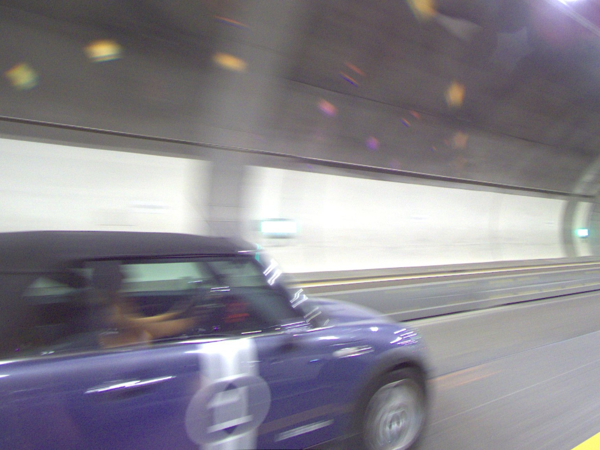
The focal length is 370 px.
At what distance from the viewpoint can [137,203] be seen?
28.8 ft

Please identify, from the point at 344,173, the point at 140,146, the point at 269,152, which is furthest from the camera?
the point at 344,173

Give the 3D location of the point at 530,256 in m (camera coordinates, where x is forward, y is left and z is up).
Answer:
(18.53, -11.18, -1.48)

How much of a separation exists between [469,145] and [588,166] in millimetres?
10012

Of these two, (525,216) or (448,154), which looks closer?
(448,154)

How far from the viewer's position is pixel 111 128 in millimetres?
8061

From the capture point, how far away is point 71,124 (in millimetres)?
7634

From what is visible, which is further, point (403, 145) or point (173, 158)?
point (403, 145)

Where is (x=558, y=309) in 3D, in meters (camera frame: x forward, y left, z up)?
(7.30, -4.94, -1.55)

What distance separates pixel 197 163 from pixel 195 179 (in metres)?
0.41

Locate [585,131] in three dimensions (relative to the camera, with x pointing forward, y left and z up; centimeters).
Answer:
(1704, -1264, 399)

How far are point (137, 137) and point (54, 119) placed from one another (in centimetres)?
165

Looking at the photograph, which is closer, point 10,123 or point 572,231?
point 10,123

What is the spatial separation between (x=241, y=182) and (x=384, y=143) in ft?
16.4

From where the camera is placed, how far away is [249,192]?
10.3 m

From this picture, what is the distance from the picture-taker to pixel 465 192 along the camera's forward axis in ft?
51.4

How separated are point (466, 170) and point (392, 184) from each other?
3901mm

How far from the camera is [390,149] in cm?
1251

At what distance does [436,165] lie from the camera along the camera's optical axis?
45.9 ft

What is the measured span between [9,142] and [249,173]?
17.6 feet

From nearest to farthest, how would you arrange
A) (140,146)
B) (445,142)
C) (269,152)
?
(140,146) < (269,152) < (445,142)

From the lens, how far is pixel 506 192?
680 inches

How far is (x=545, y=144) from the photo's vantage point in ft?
54.0
